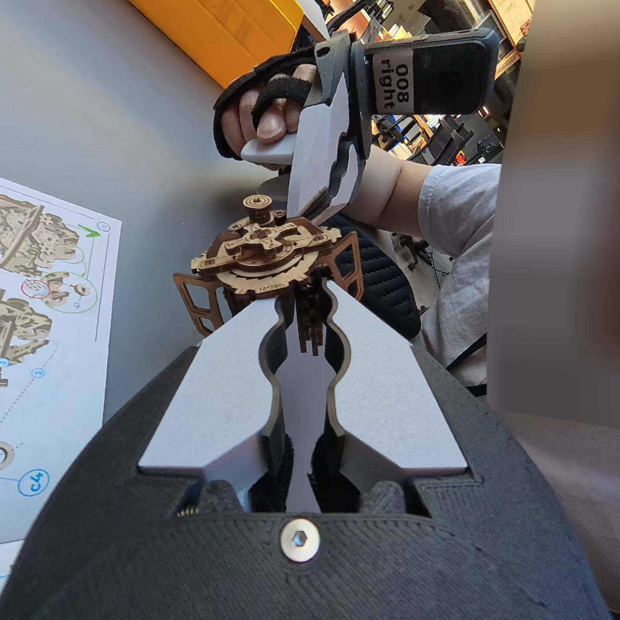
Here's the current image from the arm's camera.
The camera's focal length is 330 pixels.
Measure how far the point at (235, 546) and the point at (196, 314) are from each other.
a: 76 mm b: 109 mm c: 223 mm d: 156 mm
b
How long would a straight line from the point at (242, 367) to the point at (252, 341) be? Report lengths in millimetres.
11 mm
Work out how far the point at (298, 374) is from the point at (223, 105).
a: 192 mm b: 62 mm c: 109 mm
a
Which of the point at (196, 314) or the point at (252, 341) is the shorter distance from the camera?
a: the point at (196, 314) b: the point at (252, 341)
b
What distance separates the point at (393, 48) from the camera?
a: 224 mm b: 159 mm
a
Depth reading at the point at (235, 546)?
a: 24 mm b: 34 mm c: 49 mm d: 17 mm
c
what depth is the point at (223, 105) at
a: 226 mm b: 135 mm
a
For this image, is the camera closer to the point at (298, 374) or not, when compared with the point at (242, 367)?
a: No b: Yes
a
